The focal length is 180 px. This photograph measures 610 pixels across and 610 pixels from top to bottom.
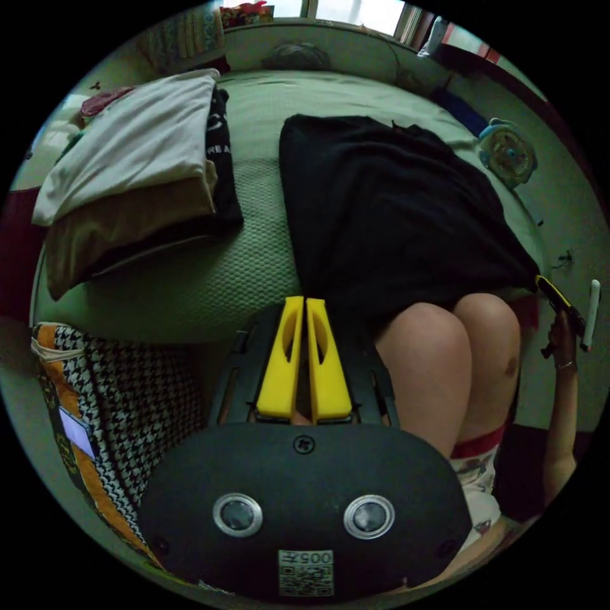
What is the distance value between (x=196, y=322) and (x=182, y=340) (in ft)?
0.22

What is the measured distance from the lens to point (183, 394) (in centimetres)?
54.2

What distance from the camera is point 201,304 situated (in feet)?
0.85

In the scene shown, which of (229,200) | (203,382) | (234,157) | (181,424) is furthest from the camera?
(203,382)

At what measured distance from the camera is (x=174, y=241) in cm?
22.7

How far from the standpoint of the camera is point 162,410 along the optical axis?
418mm

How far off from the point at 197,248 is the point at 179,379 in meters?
0.55

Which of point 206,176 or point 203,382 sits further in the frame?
point 203,382

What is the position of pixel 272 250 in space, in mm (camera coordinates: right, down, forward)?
(-54, -93, 269)

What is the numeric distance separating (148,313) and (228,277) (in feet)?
0.59

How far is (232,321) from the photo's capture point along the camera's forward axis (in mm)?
278

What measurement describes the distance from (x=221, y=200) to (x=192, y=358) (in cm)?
73.1

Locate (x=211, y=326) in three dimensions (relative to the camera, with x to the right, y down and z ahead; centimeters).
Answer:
(-16.2, 3.0, 27.9)

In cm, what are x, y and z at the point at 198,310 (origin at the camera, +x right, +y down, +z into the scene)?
(-17.7, 0.2, 26.1)

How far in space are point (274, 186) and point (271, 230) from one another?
0.317ft

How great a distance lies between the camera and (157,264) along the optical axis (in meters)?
0.24

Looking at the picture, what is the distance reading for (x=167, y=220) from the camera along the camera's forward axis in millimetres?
174

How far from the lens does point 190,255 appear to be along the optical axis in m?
0.25

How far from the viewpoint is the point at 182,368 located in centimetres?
57.8

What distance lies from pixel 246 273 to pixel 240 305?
0.168ft

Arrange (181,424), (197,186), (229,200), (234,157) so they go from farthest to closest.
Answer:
(181,424), (234,157), (229,200), (197,186)

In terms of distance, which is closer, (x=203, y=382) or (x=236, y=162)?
(x=236, y=162)

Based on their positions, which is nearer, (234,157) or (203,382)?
(234,157)
